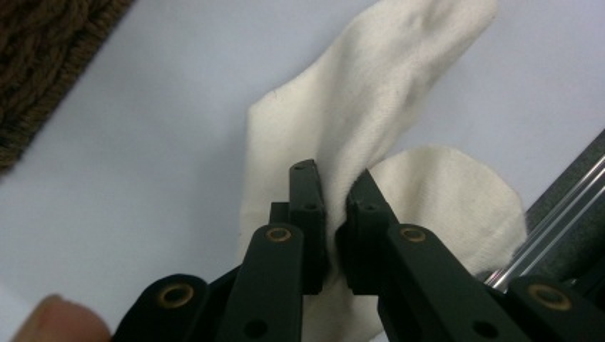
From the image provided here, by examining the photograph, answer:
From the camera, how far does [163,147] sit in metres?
0.141

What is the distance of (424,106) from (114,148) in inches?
5.66

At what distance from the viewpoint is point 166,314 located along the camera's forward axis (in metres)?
0.052

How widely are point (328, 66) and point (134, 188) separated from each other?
103 mm

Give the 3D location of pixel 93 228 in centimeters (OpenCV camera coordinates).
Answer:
(-9.7, 2.7, 14.4)

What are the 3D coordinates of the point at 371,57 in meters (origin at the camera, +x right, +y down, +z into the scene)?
(0.024, -0.039, 0.106)

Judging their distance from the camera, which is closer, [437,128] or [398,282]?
[398,282]

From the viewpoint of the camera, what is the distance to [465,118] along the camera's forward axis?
0.484ft

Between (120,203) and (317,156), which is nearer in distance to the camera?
(317,156)

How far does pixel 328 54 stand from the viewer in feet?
0.415

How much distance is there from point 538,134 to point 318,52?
11.5 centimetres

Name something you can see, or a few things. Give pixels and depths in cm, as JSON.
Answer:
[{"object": "cream-white cotton sock", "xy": [371, 121], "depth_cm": 9.5}]

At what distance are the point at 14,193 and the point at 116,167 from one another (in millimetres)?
47

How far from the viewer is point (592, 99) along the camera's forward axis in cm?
15.0

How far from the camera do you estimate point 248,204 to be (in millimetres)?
129

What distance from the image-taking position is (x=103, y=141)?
0.140 m

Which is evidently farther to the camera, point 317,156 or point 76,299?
point 76,299

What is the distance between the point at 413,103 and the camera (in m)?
0.120
